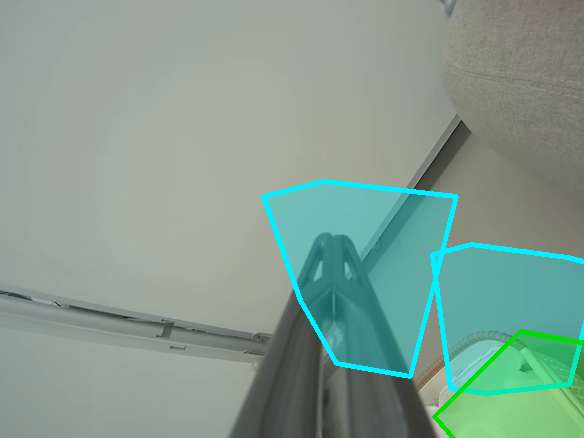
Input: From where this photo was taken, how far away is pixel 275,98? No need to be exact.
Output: About 23 inches from the camera.
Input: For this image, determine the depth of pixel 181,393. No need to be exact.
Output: Pixel 181,393 sits about 27 inches away.
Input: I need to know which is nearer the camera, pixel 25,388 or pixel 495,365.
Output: Pixel 495,365 sits closer.
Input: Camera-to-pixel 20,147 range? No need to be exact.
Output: 23 inches, roughly.
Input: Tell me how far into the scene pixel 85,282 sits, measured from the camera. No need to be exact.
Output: It's 30 inches away.
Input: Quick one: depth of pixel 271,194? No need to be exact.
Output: The depth is 27 inches.
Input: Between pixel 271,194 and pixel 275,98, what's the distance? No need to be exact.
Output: Approximately 8 inches.
